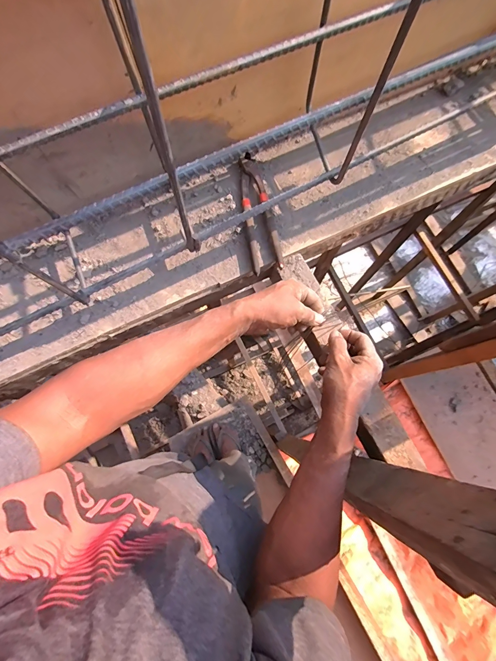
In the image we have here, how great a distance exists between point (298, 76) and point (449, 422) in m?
1.504

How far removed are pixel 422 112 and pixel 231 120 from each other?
36.3 centimetres

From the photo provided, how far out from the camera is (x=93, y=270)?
49.6 cm

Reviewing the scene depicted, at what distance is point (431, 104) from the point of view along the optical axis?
560mm

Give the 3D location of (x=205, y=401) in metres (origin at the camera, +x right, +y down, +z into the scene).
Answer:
(-0.201, 0.338, 1.474)

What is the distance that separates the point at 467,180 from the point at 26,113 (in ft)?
2.210

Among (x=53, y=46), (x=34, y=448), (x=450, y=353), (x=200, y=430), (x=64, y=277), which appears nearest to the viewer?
(x=34, y=448)

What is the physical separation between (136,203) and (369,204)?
1.283 ft

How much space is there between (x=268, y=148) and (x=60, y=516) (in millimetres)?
591

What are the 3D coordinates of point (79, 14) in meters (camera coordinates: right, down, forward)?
(-0.158, -0.296, 0.290)

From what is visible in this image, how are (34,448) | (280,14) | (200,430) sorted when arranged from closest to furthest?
(34,448), (280,14), (200,430)

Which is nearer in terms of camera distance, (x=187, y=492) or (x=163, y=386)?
(x=163, y=386)

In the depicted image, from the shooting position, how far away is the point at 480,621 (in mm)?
1210

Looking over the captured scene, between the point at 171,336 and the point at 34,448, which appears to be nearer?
the point at 34,448

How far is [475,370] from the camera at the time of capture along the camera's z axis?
1.459m

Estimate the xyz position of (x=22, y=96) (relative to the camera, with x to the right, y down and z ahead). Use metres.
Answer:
(-0.244, -0.253, 0.334)

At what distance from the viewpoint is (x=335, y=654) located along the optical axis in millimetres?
246

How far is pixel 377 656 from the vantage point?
831 mm

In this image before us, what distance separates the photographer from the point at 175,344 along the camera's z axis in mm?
362

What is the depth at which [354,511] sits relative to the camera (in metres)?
1.435

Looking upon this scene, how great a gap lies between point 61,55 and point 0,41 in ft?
0.164

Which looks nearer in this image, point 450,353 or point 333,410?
point 333,410

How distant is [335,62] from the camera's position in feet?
1.493
